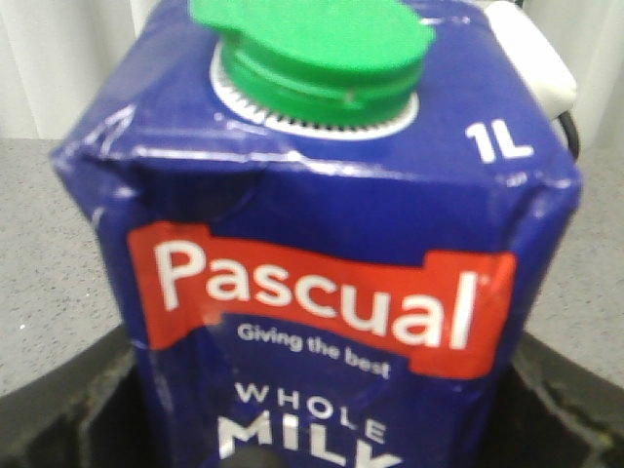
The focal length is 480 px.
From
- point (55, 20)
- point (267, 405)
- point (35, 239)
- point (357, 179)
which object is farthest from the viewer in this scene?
point (55, 20)

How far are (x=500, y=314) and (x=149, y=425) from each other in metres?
0.064

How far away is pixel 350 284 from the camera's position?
63 millimetres

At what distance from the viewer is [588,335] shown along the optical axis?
0.300 meters

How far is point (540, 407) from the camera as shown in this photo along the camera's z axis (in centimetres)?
7.3

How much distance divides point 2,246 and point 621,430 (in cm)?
39.9

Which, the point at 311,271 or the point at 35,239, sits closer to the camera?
the point at 311,271

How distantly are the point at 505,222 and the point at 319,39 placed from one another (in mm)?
32

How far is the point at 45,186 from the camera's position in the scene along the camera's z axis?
433 mm

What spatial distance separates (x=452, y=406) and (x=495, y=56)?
0.181 feet

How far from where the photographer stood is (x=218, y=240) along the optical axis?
0.062 meters

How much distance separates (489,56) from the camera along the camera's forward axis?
0.077 metres

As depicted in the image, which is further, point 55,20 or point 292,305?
point 55,20

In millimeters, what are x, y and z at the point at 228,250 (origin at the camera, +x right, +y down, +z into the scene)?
(-11, 5, 63)

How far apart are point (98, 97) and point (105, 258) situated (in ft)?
0.072

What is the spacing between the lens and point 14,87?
0.489 m

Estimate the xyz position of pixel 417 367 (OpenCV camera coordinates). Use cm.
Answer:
(1.5, 2.2, 6.9)

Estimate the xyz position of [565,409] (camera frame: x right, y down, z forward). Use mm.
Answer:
(36, 28, 69)

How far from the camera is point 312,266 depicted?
2.46 inches

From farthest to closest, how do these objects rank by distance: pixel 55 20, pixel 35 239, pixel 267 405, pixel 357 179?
pixel 55 20, pixel 35 239, pixel 267 405, pixel 357 179

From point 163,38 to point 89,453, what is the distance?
6.5 centimetres

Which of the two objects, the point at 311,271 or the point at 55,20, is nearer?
the point at 311,271

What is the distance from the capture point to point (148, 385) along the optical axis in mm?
78
